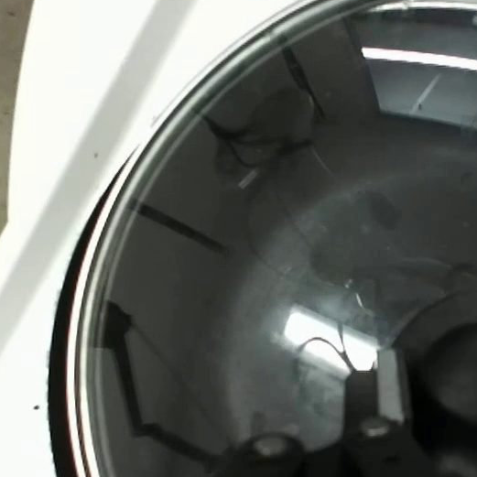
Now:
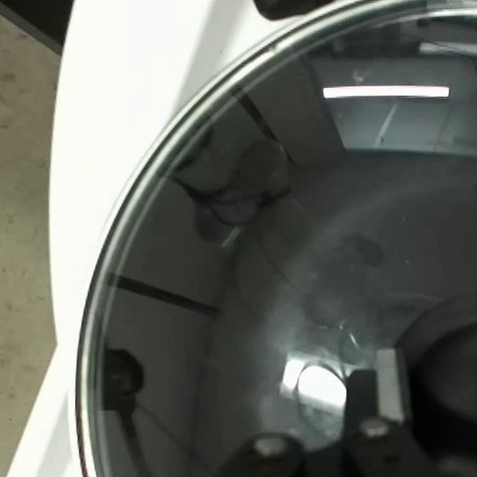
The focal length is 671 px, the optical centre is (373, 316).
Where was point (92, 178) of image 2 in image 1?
[65, 68]
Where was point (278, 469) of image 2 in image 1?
on the gripper
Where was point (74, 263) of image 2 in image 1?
[36, 152]
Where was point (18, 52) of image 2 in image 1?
out of view
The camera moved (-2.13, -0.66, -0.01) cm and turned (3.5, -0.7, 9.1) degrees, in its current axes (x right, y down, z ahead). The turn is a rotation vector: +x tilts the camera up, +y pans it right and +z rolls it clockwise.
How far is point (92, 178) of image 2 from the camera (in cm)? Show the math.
In image 1: (65, 68)
Lens distortion: small
Corrected for the turn = (65, 68) rotated by (-3.5, 0.7, -9.1) degrees = (49, 164)
Shift in x = 49 - 92 = -43 px
Pixels from centre = 49 - 373 = -324 px
Depth = (focal length × move right - pixels from centre × move ahead) / shift = (671 × (-2.13) - (-324) × (-0.01)) / (-43) = (-1429.23 - 3.24) / (-43) = -1432.47 / (-43) = 33.3 cm
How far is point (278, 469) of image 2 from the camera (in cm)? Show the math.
In image 1: it moves with the camera, so can't triangulate
Depth ≈ 11.3 cm
